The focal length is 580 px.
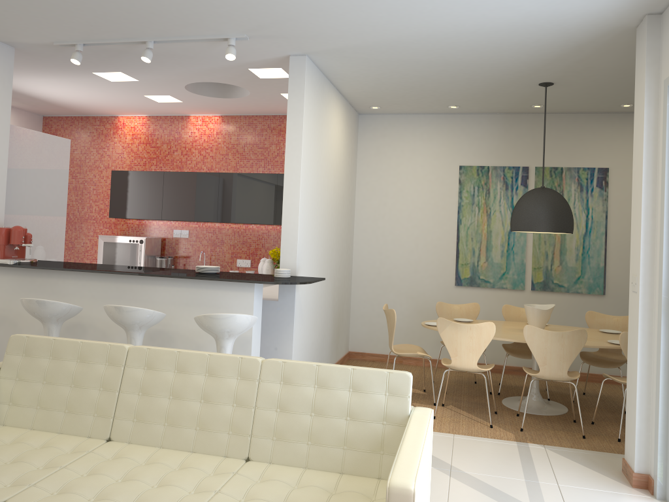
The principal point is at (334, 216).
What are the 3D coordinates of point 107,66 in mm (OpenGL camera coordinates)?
(-2310, 1524, -5886)

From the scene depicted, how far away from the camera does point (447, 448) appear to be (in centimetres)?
441

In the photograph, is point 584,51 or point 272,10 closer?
point 272,10

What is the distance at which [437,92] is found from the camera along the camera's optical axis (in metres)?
6.32

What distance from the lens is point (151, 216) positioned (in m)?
7.84

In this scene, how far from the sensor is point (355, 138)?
7439mm

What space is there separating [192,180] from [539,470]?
5.46 meters

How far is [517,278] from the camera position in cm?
704

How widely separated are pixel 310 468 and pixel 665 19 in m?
3.60

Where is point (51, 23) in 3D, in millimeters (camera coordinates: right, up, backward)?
(-2281, 1562, -4669)

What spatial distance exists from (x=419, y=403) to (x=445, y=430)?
77 cm

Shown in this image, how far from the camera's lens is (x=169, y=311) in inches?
185

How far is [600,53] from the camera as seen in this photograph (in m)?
4.81

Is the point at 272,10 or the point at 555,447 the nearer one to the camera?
the point at 272,10

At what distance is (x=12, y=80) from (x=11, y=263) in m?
1.72

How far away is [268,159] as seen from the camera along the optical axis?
310 inches

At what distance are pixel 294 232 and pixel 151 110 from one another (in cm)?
394

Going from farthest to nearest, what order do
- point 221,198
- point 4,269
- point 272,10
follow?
1. point 221,198
2. point 4,269
3. point 272,10

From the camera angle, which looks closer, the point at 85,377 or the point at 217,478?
the point at 217,478

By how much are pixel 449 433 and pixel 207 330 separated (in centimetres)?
221

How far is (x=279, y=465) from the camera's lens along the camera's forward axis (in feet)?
9.27

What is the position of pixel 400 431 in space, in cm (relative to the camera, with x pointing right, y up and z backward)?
(31, -103, -277)

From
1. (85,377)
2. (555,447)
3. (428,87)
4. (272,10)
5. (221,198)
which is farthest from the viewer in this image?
(221,198)
